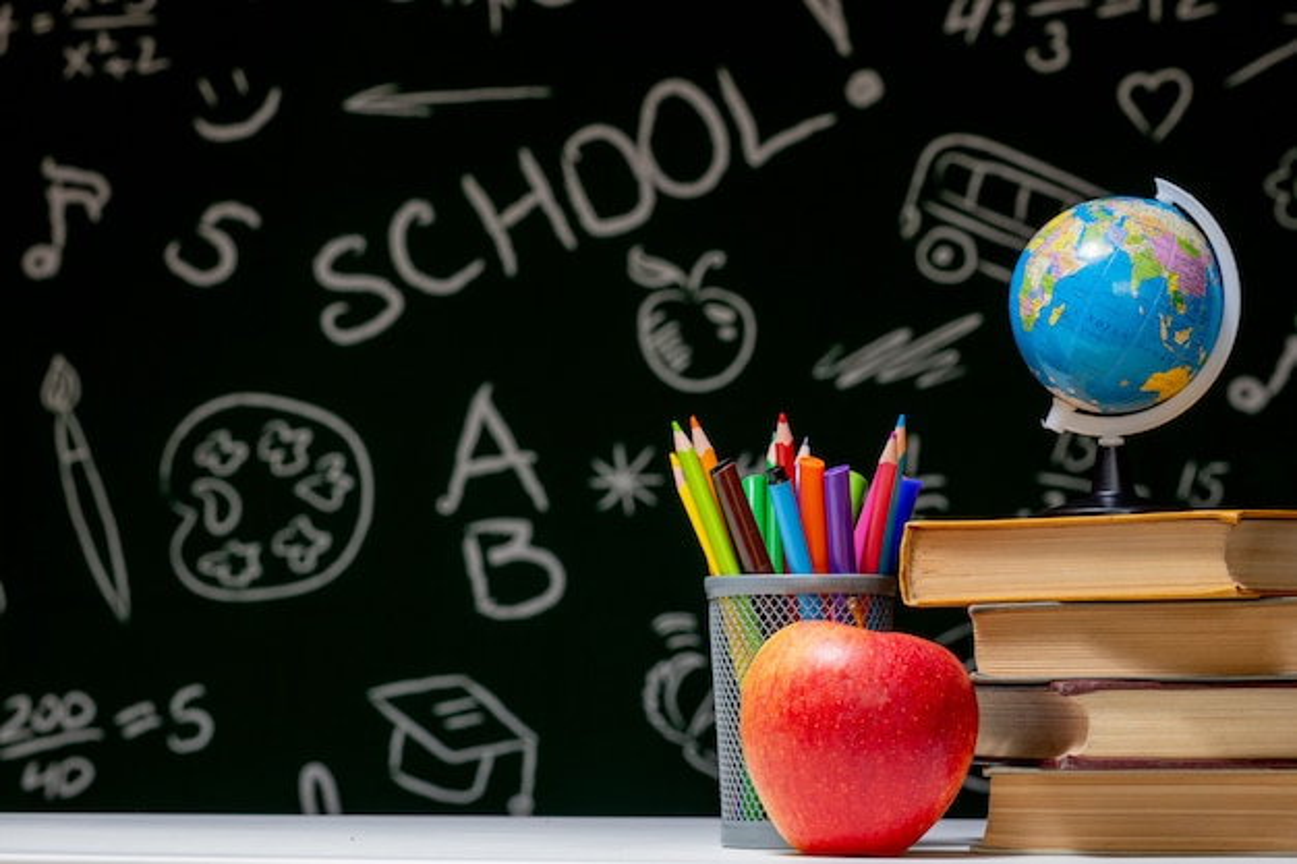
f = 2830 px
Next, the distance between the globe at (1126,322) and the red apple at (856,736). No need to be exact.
around 7 inches
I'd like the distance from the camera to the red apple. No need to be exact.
around 38 inches
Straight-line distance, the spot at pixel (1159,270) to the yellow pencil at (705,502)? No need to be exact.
around 8 inches
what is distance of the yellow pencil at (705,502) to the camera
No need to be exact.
around 42 inches
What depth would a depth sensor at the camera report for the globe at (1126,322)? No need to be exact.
around 40 inches
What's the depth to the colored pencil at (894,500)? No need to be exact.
around 42 inches
